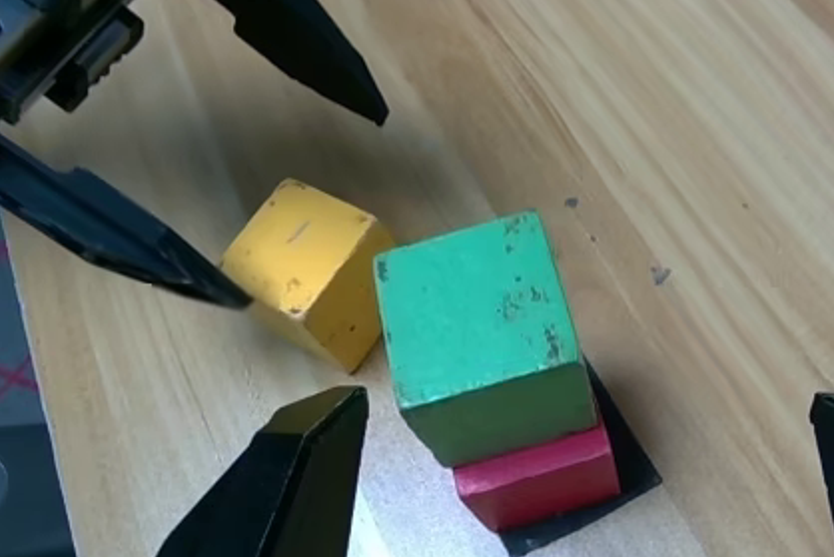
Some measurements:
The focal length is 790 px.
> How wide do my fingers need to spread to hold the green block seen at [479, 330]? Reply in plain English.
It's about 40 millimeters across.
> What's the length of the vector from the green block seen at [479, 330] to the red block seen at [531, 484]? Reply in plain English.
They're about 50 millimeters apart.
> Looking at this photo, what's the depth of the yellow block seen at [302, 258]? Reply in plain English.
Approximately 241 millimeters.
